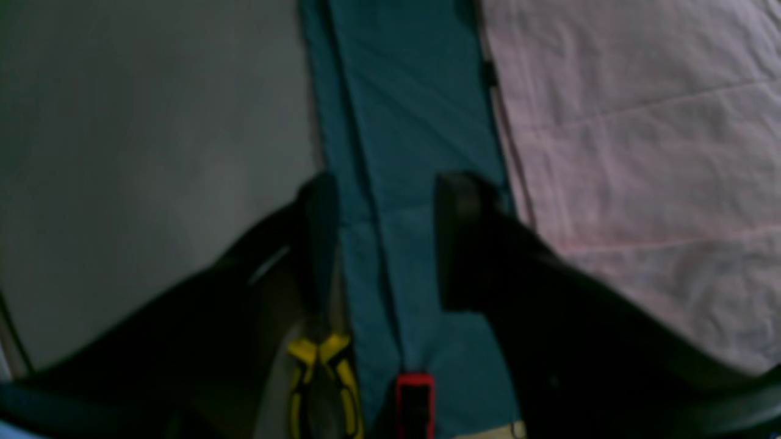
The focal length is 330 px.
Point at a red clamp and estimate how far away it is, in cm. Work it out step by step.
Position in the image: (413, 383)
Edges: (396, 406), (434, 406)
Size in pixels = 434 − 396 = 38 px
Physical size ≈ 2.8 cm
Depth = focal length × physical size ÷ size in pixels = 330 × 2.8 ÷ 38 = 24.3 cm
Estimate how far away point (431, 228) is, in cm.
25.6
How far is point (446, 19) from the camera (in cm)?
25.7
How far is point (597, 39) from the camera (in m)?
0.26
